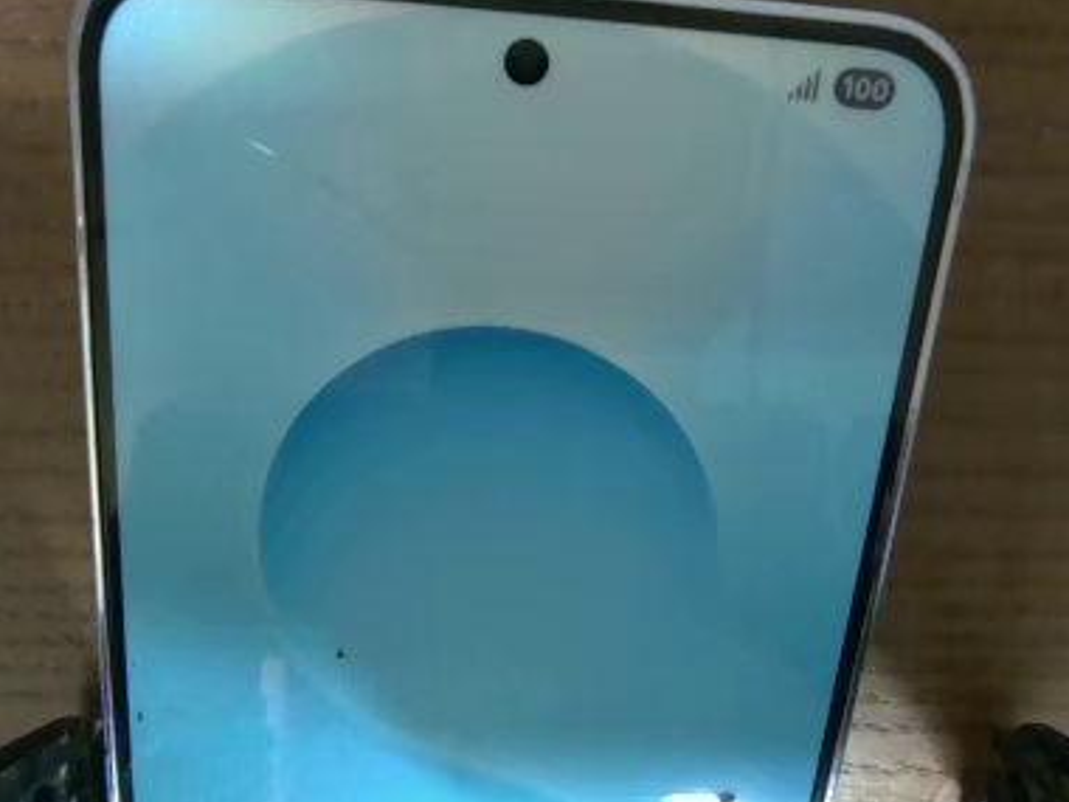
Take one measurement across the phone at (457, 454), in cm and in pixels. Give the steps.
Actual size ≈ 7.1 cm
Endpoints: (94, 454), (904, 454)
Apparent size = 904 - 94 = 810 px
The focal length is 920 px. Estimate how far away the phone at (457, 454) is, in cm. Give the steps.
Distance from the camera = focal length × actual size / apparent size = 920 × 7.1 / 810 = 8.1 cm
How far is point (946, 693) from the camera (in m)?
0.094
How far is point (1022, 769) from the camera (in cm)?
8.9
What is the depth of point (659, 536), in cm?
8.1
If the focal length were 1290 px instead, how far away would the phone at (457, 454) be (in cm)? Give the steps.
Distance from the camera = focal length × actual size / apparent size = 1290 × 7.1 / 810 = 11.3 cm
